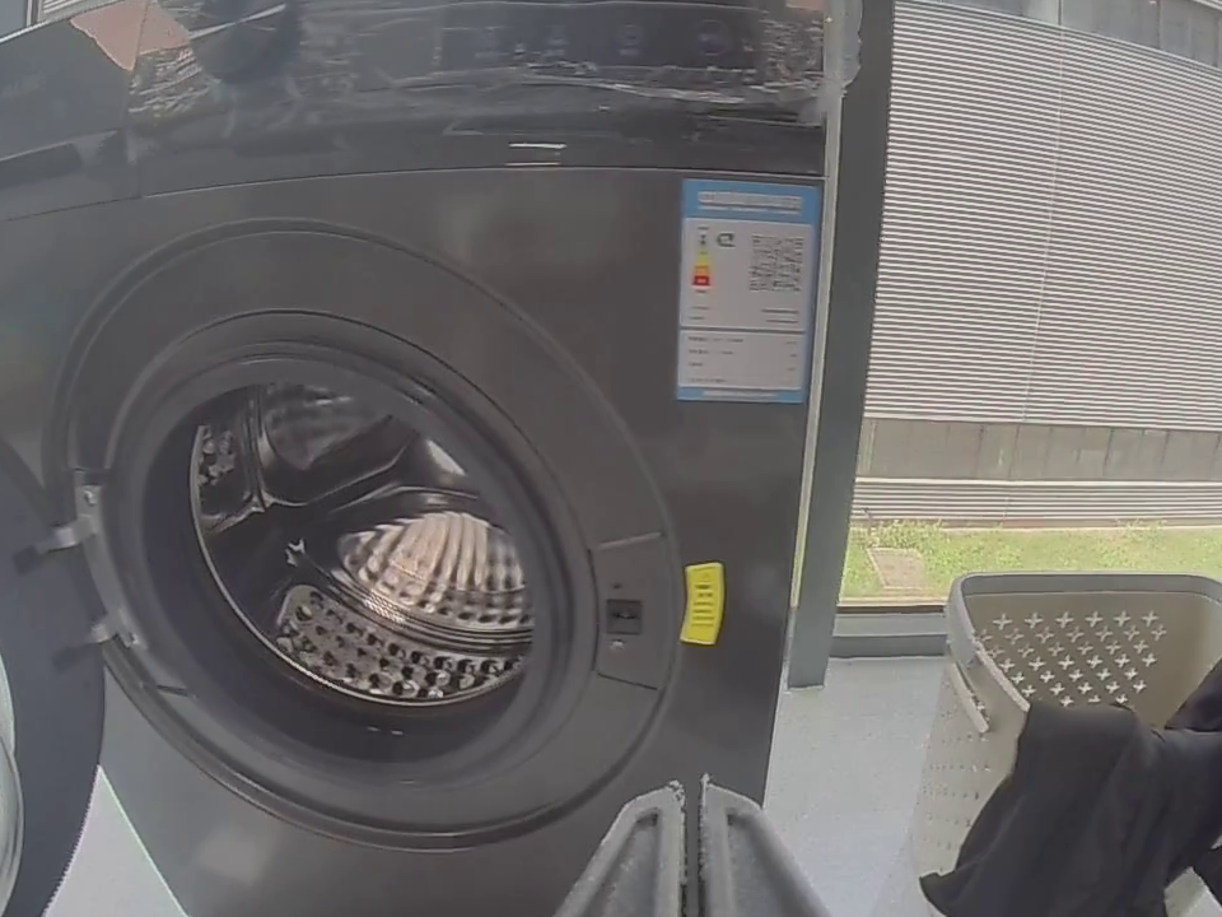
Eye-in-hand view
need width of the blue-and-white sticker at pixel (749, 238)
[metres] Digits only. 0.07
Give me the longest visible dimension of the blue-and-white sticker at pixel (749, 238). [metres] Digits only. 0.11
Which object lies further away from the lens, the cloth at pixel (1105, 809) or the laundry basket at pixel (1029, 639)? laundry basket
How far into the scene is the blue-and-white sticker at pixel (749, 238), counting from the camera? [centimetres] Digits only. 31
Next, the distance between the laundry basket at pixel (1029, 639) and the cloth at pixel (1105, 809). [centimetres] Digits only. 29
